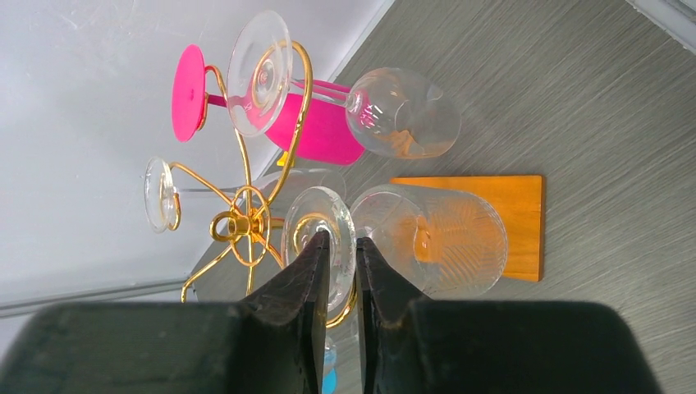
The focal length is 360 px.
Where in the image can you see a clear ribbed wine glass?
(442, 239)

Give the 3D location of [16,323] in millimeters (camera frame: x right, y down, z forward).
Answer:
(-778, 293, 822)

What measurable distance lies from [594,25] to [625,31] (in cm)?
3.0

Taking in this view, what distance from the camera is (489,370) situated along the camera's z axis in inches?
1.19

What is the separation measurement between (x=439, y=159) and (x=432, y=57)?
14.9 cm

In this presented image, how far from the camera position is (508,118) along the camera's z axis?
17.20 inches

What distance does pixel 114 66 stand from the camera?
489 mm

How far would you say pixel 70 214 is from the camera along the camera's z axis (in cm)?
68.2

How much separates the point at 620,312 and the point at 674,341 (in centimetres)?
4.3

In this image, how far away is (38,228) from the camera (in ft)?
2.215

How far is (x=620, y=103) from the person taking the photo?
36.0 cm

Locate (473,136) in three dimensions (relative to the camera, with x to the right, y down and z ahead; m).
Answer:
(0.163, -0.081, 0.467)

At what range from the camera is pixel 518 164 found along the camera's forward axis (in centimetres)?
42.8

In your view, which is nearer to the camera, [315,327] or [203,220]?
[315,327]

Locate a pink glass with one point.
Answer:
[317,131]

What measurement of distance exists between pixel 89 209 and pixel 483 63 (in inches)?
29.68

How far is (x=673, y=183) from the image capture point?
332 millimetres

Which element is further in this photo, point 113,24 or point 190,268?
point 190,268

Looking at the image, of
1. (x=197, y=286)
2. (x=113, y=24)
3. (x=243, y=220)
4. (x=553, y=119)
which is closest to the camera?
(x=243, y=220)
